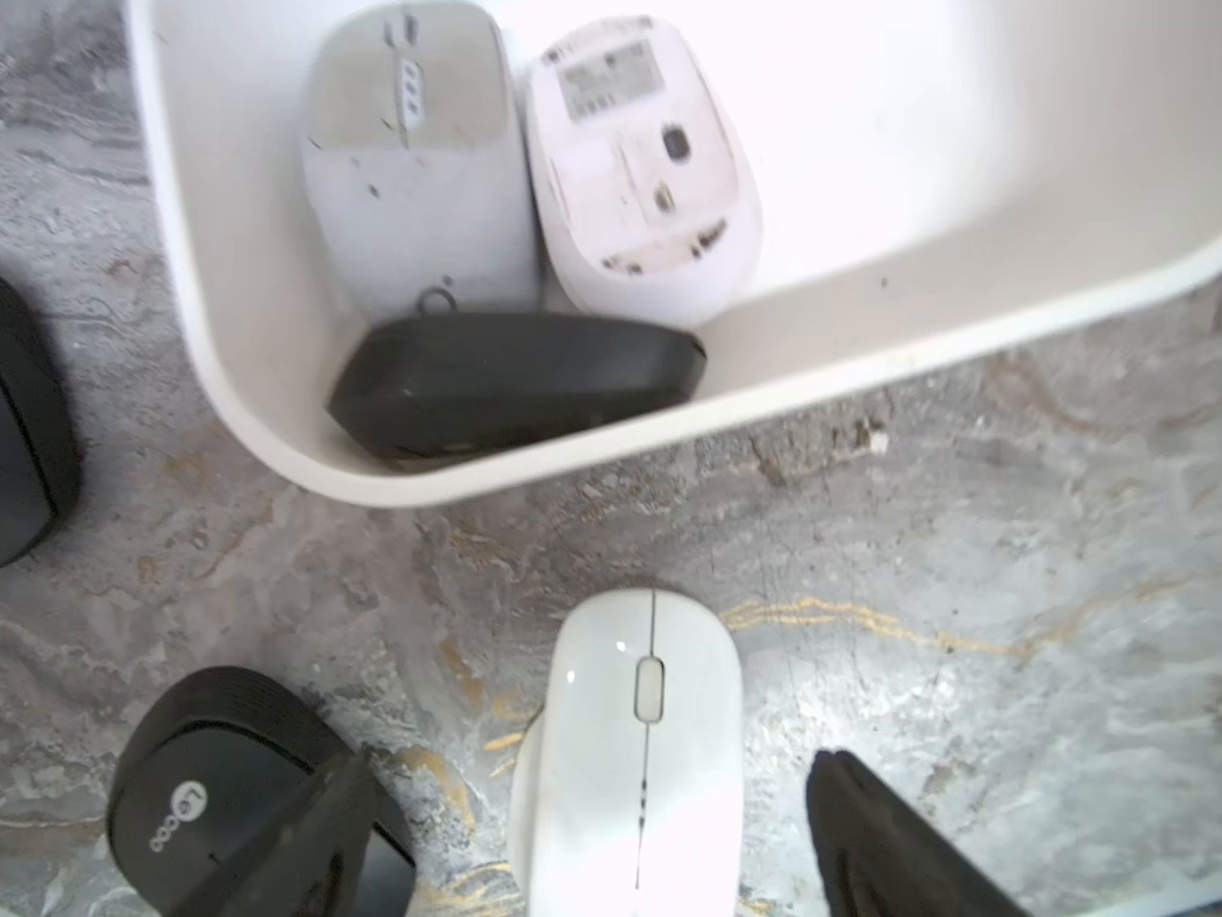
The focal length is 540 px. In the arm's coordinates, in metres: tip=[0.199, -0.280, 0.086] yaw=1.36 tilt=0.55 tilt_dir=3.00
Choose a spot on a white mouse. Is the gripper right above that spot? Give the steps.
White mouse: pixel (636, 758)
Going straight down, the gripper lands at: (597, 681)
Error right in the image: about 0.011 m
Error up in the image: about -0.018 m
Image right, in the arm's axes = (cos(yaw), sin(yaw)) = (cos(1.36), sin(1.36)) = (0.209, 0.978)
Image up, in the arm's axes = (-sin(yaw), cos(yaw)) = (-0.978, 0.209)
Move = error right * image right + error up * image up = 0.011 * (0.209, 0.978) + (-0.018) * (-0.978, 0.209) = (0.020, 0.007) m
Goal = tip + move = (0.199, -0.280) + (0.020, 0.007) = (0.219, -0.273) m
Distance to move = sqrt(0.020^2 + 0.007^2) = 0.021 m
Lined up (within 0.02 m)? 0.021 >= 0.02, so no
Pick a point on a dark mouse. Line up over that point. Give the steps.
Dark mouse: pixel (516, 377)
Going straight down, the gripper lands at: (597, 681)
Error right in the image: about -0.017 m
Error up in the image: about 0.071 m
Image right, in the arm's axes = (cos(yaw), sin(yaw)) = (cos(1.36), sin(1.36)) = (0.209, 0.978)
Image up, in the arm's axes = (-sin(yaw), cos(yaw)) = (-0.978, 0.209)
Move = error right * image right + error up * image up = -0.017 * (0.209, 0.978) + 0.071 * (-0.978, 0.209) = (-0.073, -0.002) m
Goal = tip + move = (0.199, -0.280) + (-0.073, -0.002) = (0.126, -0.282) m
Distance to move = sqrt((-0.073)^2 + (-0.002)^2) = 0.073 m
Lined up before the move (within 0.02 m)? 0.073 >= 0.02, so no
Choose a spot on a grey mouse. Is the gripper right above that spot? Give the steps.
Grey mouse: pixel (409, 144)
Going straight down, the gripper lands at: (597, 681)
Error right in the image: about -0.049 m
Error up in the image: about 0.135 m
Image right, in the arm's axes = (cos(yaw), sin(yaw)) = (cos(1.36), sin(1.36)) = (0.209, 0.978)
Image up, in the arm's axes = (-sin(yaw), cos(yaw)) = (-0.978, 0.209)
Move = error right * image right + error up * image up = -0.049 * (0.209, 0.978) + 0.135 * (-0.978, 0.209) = (-0.142, -0.020) m
Goal = tip + move = (0.199, -0.280) + (-0.142, -0.020) = (0.057, -0.300) m
Distance to move = sqrt((-0.142)^2 + (-0.020)^2) = 0.143 m
Lined up (within 0.02 m)? 0.143 >= 0.02, so no
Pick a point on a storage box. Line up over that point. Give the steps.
Storage box: pixel (998, 193)
Going straight down, the gripper lands at: (597, 681)
Error right in the image: about 0.129 m
Error up in the image: about 0.139 m
Image right, in the arm's axes = (cos(yaw), sin(yaw)) = (cos(1.36), sin(1.36)) = (0.209, 0.978)
Image up, in the arm's axes = (-sin(yaw), cos(yaw)) = (-0.978, 0.209)
Move = error right * image right + error up * image up = 0.129 * (0.209, 0.978) + 0.139 * (-0.978, 0.209) = (-0.109, 0.155) m
Goal = tip + move = (0.199, -0.280) + (-0.109, 0.155) = (0.090, -0.125) m
Distance to move = sqrt((-0.109)^2 + 0.155^2) = 0.189 m
Lined up before the move (within 0.02 m)? 0.189 >= 0.02, so no
